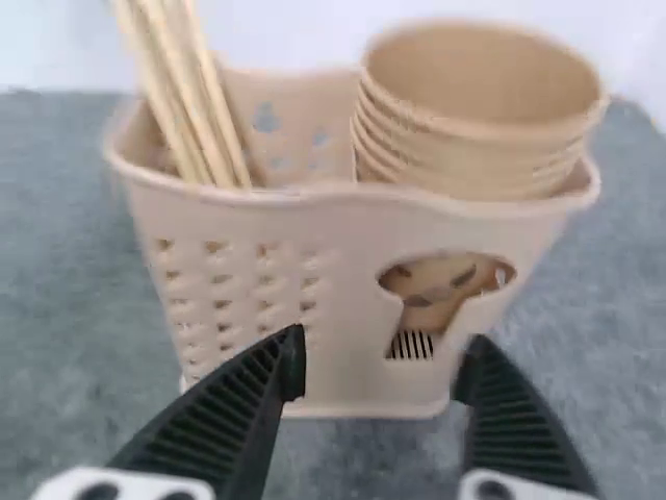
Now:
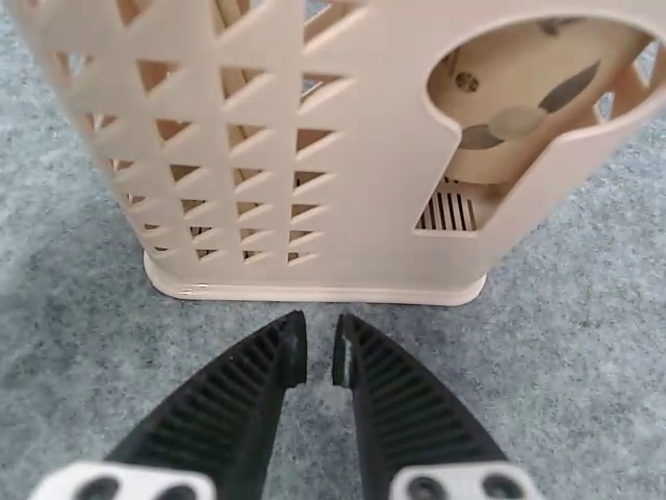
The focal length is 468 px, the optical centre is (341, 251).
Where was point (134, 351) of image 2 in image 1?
hidden
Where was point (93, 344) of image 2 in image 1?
hidden
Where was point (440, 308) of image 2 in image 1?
[412, 422]
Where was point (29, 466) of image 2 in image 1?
out of view
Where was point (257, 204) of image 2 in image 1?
hidden
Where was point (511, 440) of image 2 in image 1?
out of view
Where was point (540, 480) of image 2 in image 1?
out of view
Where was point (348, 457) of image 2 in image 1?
out of view
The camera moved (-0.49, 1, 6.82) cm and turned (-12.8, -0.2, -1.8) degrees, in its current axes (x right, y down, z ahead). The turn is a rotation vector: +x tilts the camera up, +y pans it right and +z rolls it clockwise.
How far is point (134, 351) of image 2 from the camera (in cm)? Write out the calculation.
Match in image 1: hidden, so can't triangulate
Depth by eye: about 17.5 cm
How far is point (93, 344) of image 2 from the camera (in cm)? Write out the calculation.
Match in image 1: hidden, so can't triangulate
Depth by eye: about 17.5 cm
